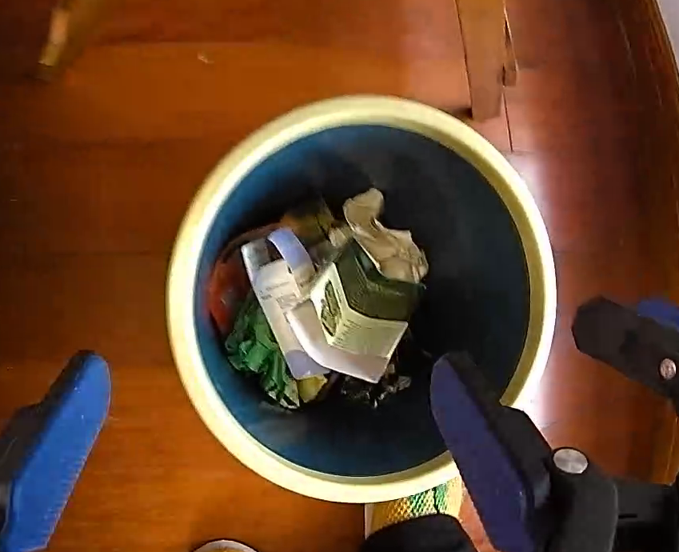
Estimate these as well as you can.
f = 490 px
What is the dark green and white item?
It is a small cardboard box that has been thrown away.
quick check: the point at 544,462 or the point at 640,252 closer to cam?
The point at 544,462 sits closer.
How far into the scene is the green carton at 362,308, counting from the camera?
The depth is 37.2 cm.
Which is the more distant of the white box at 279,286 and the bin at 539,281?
The white box is farther.
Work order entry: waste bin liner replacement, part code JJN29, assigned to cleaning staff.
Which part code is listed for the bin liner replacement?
The part code listed is JJN29.
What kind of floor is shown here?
A reddish-brown wooden floor
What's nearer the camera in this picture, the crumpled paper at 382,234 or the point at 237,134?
I'd say the crumpled paper at 382,234.
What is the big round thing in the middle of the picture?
It is a trash bin with some rubbish inside.
